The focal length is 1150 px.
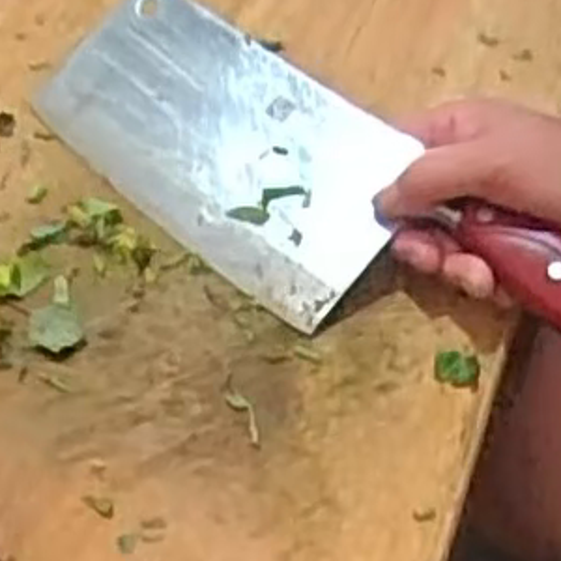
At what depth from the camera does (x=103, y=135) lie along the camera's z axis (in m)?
0.531

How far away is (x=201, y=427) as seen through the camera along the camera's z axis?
45.3 centimetres

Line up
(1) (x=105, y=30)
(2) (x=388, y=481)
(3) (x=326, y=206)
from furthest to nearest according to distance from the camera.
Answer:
(1) (x=105, y=30) → (3) (x=326, y=206) → (2) (x=388, y=481)

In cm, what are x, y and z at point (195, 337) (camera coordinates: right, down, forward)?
(-3.6, 2.4, 47.7)

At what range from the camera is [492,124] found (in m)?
0.472

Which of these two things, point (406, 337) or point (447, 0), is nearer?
point (406, 337)

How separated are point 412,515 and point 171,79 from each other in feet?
0.739

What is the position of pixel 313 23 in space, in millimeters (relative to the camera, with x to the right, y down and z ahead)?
(17, -132, 593)

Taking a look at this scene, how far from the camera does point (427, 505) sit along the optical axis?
44.0cm

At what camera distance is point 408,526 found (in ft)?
1.425

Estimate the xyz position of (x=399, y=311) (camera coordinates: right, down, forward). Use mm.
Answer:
(49, 13, 490)

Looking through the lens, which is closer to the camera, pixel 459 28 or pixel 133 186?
pixel 133 186

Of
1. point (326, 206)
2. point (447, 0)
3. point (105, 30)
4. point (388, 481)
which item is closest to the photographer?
point (388, 481)

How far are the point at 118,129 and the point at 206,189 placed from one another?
0.056 metres

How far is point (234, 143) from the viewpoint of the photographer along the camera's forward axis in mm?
515

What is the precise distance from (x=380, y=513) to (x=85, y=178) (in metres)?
0.207

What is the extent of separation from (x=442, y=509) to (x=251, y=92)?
0.201m

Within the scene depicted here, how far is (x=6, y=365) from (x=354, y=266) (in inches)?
5.88

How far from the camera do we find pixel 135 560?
1.370 feet

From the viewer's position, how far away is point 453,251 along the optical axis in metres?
0.477

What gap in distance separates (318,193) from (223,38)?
9.3 cm

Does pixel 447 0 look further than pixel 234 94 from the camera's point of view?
Yes

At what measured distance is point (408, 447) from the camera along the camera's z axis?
1.493 ft
